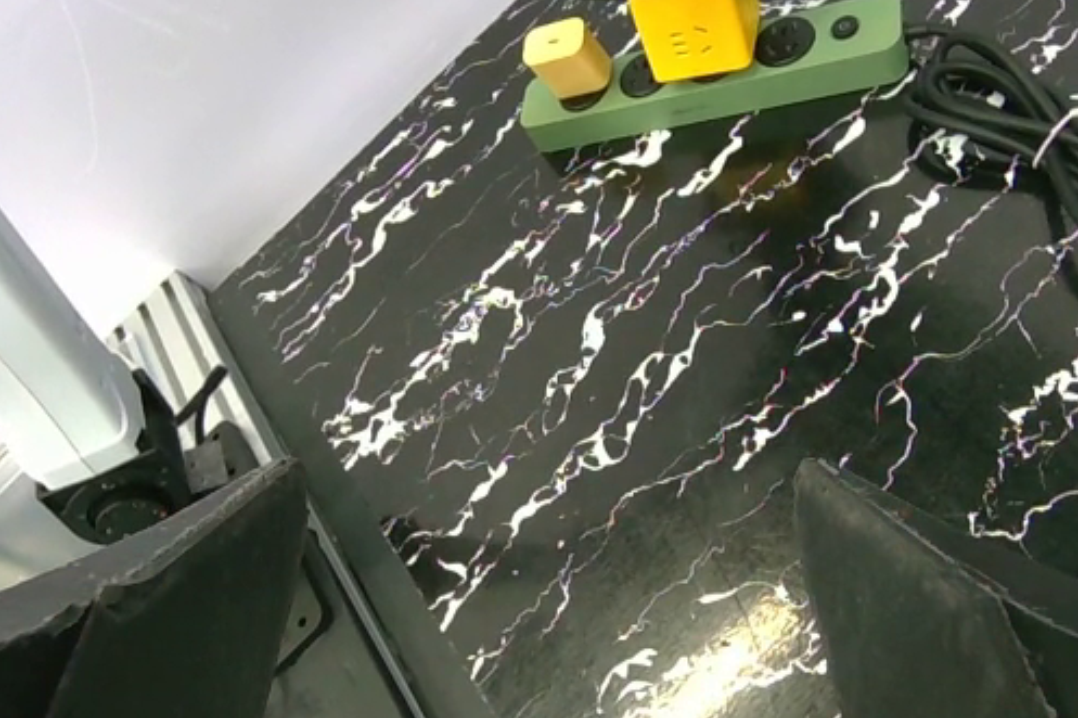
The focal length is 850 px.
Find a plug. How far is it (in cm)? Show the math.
Position in the image: (695, 27)
Edge pixels: (639, 32), (759, 13)
Apparent size = sqrt((759 - 639)^2 + (32 - 13)^2) = 121 px
True size: about 7.0 cm
Depth = focal length * true size / apparent size = 850 * 7.0 / 121 = 49.2 cm
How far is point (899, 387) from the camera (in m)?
0.410
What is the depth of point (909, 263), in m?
0.437
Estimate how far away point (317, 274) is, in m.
0.663
